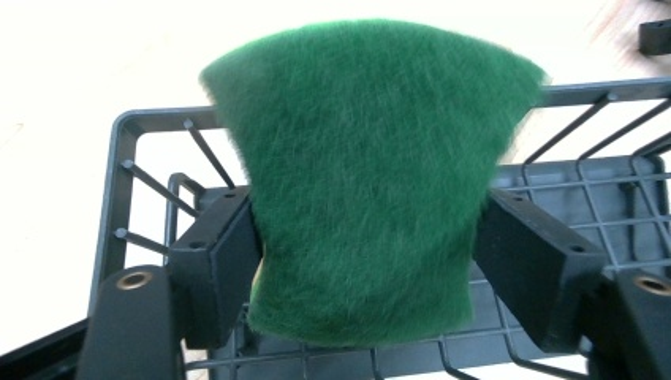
Can you tell how far the spot at pixel (204,168) is from the camera, in centimeters? A rough figure will do. Leave out the unit.

21

How far away from the viewer does the green scouring sponge at (364,182) sit, in centimeters? A rough figure will do. Leave out the unit.

7

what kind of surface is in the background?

a pale, brightly lit surface

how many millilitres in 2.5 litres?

2500 ml

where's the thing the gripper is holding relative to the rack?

It's held between the gripper jaws, above the wire rack.

need distance the spot at pixel (204,168) to the spot at pixel (581,279)
(in centimeters) A rough figure will do. Leave out the unit.

19

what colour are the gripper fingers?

The gripper fingers are black or very dark grey.

